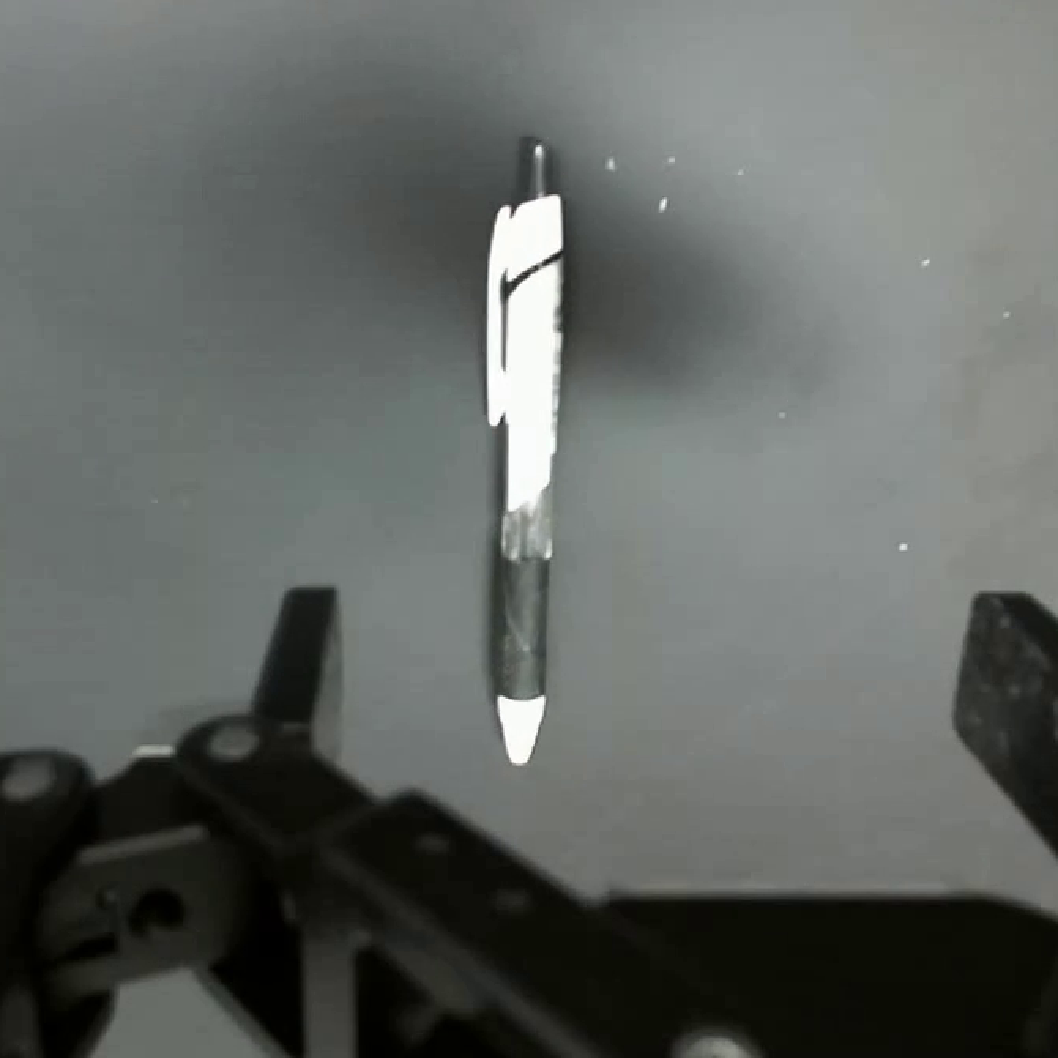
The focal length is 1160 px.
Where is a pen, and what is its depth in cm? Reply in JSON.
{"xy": [522, 279], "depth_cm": 22.9}
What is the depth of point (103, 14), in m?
0.217
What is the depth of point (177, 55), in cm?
22.0
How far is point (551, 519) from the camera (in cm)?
25.4
